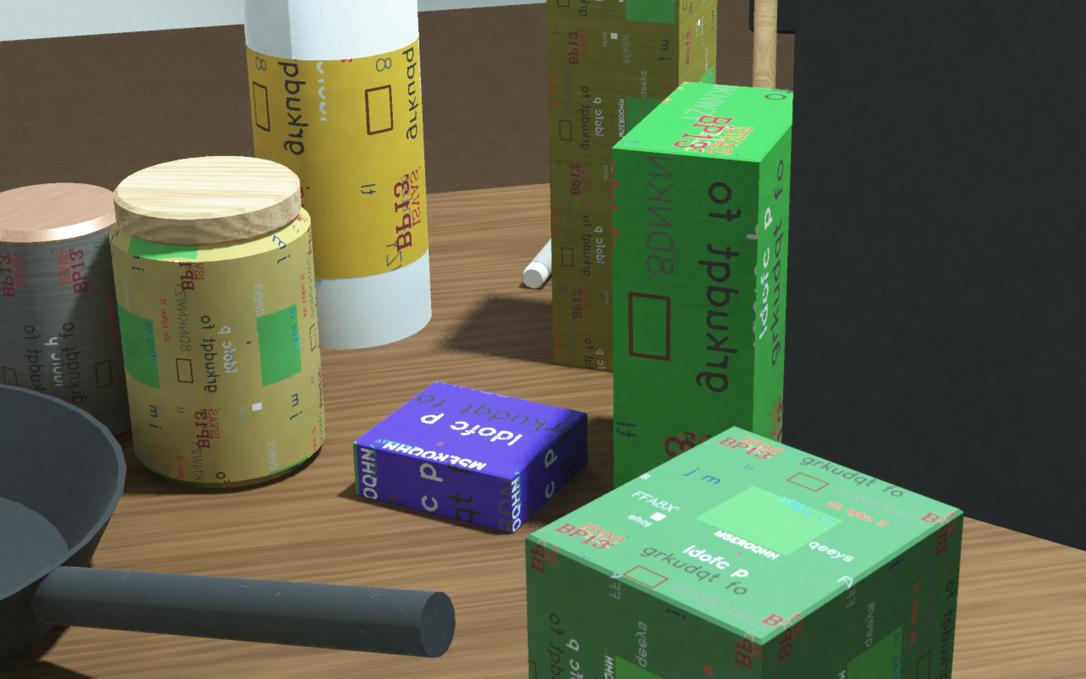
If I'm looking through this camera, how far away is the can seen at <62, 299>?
87.7 cm.
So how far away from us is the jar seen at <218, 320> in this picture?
83.3 cm.
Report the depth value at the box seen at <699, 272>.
78.1 cm.
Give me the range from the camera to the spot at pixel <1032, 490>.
63.1 cm.
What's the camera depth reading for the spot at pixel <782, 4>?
231.5 cm.
